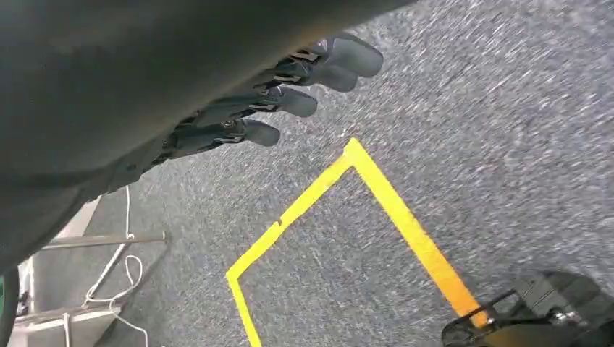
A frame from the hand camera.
Distance of point column 407, row 82 from the lens (cm)? -> 46.5 cm from the camera.
Tell me the distance from the camera to point column 288, row 138. Give it in cm. -> 61.0 cm, roughly.
How far back from the lens is point column 413, row 146 (cm)? -> Point column 413, row 146 sits about 46.0 cm away.
how much farther is point column 128, row 264 compared to point column 317, row 321
Give it in cm. -> My estimate is 47.3 cm.
What distance is point column 310, row 314 from the camera at (cm)? -> Roughly 58.1 cm.
If I'm looking through this camera, how far away is point column 248, row 289 (cm)? -> Around 68.7 cm.
Compute the norm of the vector from point column 248, row 289 to point column 310, row 314. Give it in cm. -> My estimate is 17.4 cm.
